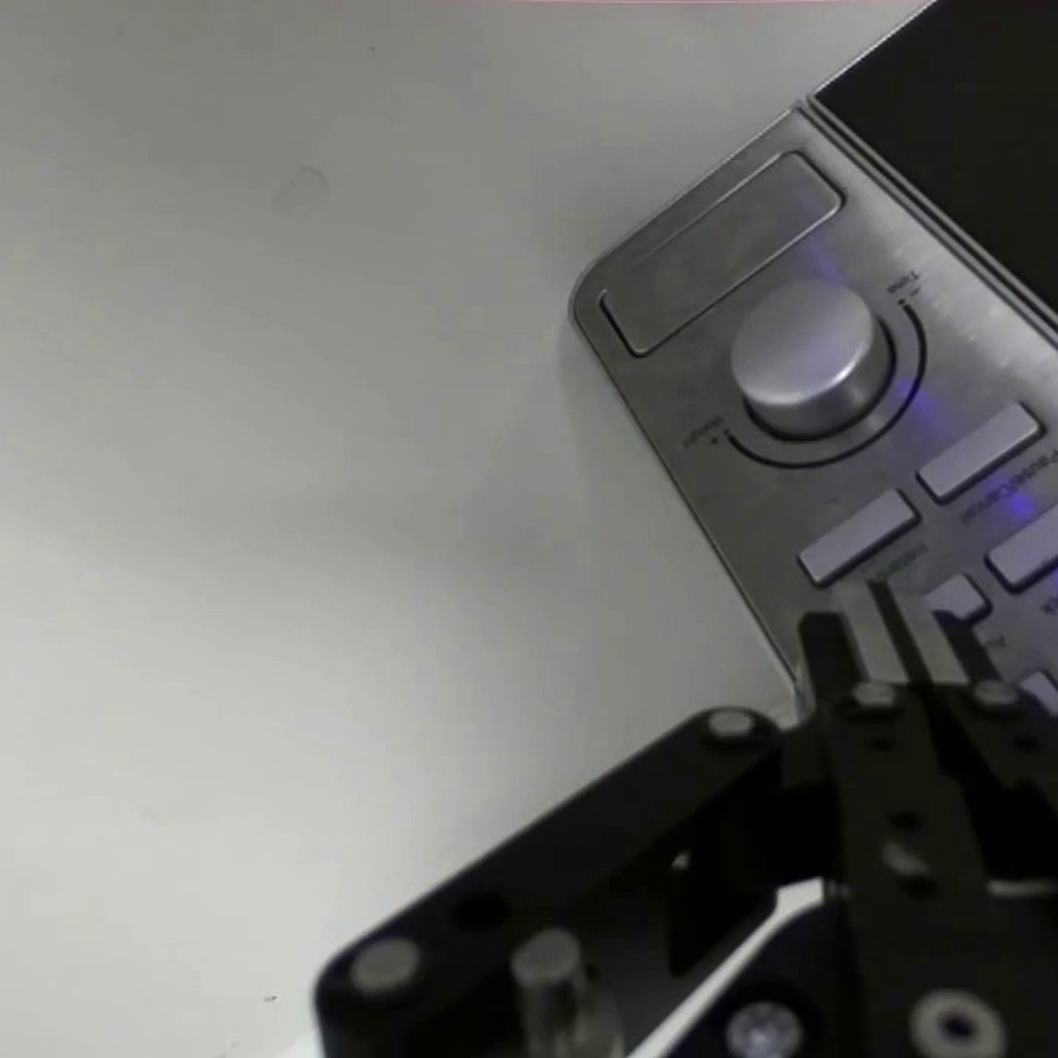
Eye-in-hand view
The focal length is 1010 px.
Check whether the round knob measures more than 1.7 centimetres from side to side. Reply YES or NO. YES
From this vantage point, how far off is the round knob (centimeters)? 20.0 centimetres
